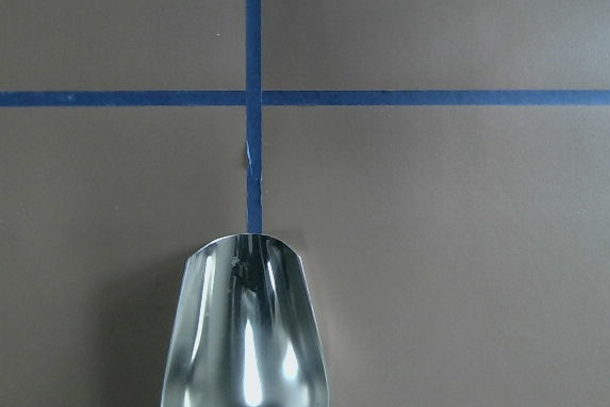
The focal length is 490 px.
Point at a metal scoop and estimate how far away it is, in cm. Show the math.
Pixel: (245, 384)
Endpoints: (170, 342), (319, 342)
Span in pixels = 319 - 170 = 149 px
Physical span ~ 9.0 cm
Distance from the camera = focal length * physical span / span in pixels = 490 * 9.0 / 149 = 29.6 cm
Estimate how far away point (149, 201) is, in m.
0.32
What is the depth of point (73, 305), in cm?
32.1
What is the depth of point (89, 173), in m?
0.32
